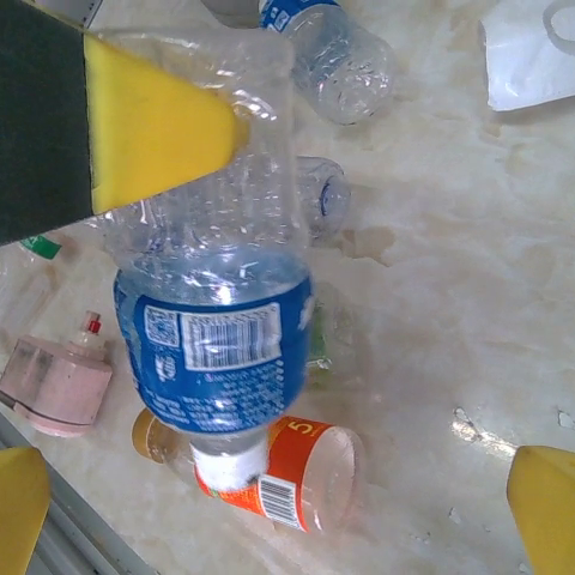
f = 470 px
Which horizontal direction in the image must a gripper holding the blue-capped bottle near x=343, y=72 go to deliver it to the blue label near x=221, y=370, left or right?
Answer:
left
In 'from the camera, the blue label near x=221, y=370 is on the ___ of the blue-capped bottle near x=343, y=72', which option is incorrect, left or right?
Answer:
right
If the blue label near x=221, y=370 and the blue-capped bottle near x=343, y=72 were slid sideways until both sat on one line of sight from the camera, which would block the view of the other, the blue label near x=221, y=370 or the blue-capped bottle near x=343, y=72?
Answer:
the blue label
